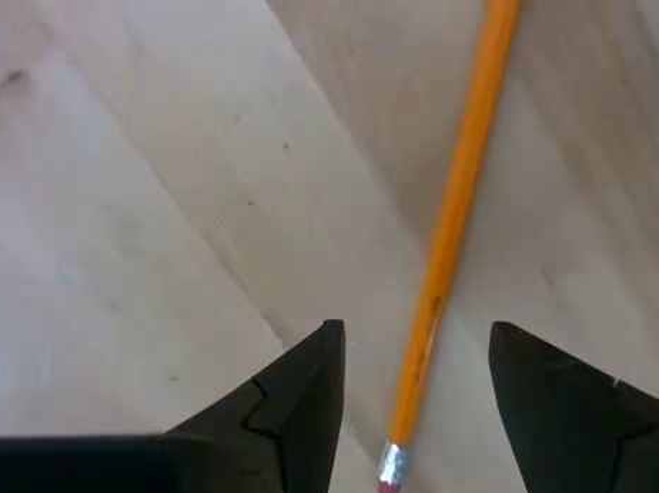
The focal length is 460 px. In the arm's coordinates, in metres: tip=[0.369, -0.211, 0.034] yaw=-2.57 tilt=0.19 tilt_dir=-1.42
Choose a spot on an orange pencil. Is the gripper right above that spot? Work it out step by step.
Orange pencil: at (457, 234)
Going straight down, the gripper lands at: (410, 319)
Gap right in the picture ≈ 0.012 m
Gap up in the picture ≈ 0.023 m
Picture right, in the arm's axes = (cos(yaw), sin(yaw)) = (cos(-2.57), sin(-2.57)) = (-0.841, -0.541)
Picture up, in the arm's axes = (-sin(yaw), cos(yaw)) = (0.541, -0.841)
Move = gap right × picture right + gap up × picture up = 0.012 × (-0.841, -0.541) + 0.023 × (0.541, -0.841) = (0.002, -0.026) m
Target = tip + move = (0.369, -0.211) + (0.002, -0.026) = (0.371, -0.237) m
Distance to move = √(0.002² + (-0.026)²) = 0.026 m
Lined up (within 0.02 m)? 0.026 ≥ 0.02, so no
